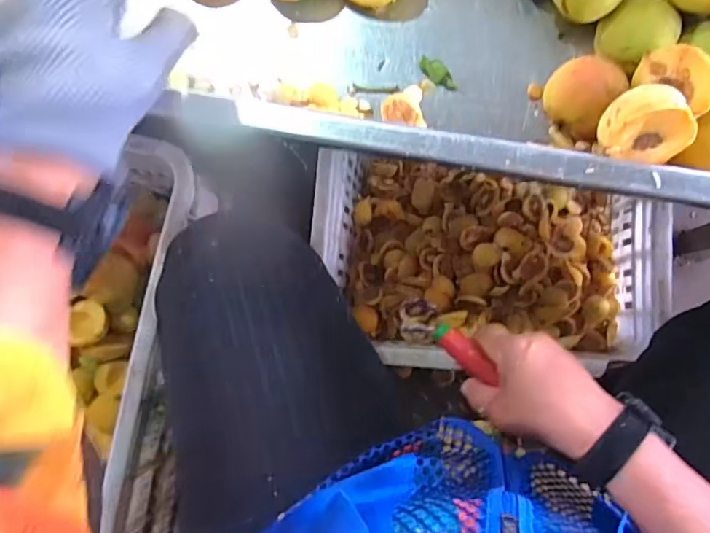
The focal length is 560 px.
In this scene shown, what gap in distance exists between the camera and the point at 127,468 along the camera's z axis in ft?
1.93

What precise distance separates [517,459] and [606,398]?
80 mm

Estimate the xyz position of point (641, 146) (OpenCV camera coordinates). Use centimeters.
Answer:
(19.9, -8.3, 36.7)

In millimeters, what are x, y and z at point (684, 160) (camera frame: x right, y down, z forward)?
(244, -79, 388)

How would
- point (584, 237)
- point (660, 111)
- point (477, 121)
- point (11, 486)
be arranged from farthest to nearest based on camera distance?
point (584, 237) → point (477, 121) → point (660, 111) → point (11, 486)

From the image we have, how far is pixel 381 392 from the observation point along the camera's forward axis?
0.49 meters

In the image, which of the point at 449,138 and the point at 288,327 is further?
the point at 288,327

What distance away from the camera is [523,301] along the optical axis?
585mm

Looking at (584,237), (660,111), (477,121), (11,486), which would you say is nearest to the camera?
(11,486)

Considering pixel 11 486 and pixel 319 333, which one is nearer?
pixel 11 486

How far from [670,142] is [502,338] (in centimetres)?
17.7

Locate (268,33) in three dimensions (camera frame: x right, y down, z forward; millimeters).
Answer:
(-62, -177, 449)

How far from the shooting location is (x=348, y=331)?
0.49 m

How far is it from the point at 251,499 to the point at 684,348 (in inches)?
14.83

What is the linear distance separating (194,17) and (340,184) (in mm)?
198

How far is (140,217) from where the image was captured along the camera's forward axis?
77.1 centimetres

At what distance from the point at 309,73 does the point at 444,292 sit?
0.879 ft

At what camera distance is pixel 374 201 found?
0.68 meters

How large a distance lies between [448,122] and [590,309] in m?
0.29

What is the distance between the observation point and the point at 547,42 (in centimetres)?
41.9

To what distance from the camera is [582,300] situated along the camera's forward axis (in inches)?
23.37

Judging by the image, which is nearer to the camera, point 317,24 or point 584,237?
point 317,24

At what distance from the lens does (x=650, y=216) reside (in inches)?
20.37
